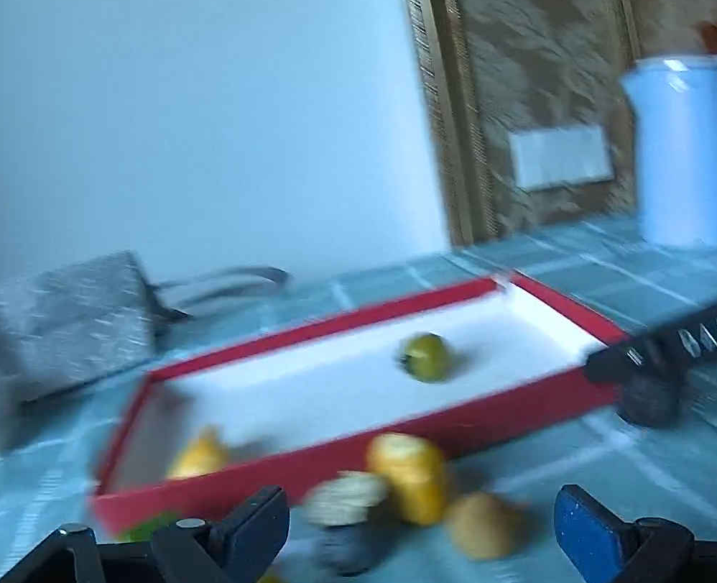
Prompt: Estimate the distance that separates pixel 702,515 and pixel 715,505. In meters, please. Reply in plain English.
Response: In the real scene, pixel 702,515 and pixel 715,505 are separated by 0.009m, point to point.

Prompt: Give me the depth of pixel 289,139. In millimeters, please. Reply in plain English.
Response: The camera is separated from pixel 289,139 by 821mm.

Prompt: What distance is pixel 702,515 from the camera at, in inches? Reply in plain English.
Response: The estimated depth of pixel 702,515 from the camera is 7.1in.

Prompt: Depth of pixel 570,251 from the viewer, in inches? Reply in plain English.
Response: Looking through the camera, pixel 570,251 is about 23.9in away.

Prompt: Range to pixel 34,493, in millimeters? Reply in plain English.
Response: From the viewpoint of this photo, pixel 34,493 is 323mm away.

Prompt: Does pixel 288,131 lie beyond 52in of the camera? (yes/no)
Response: No.

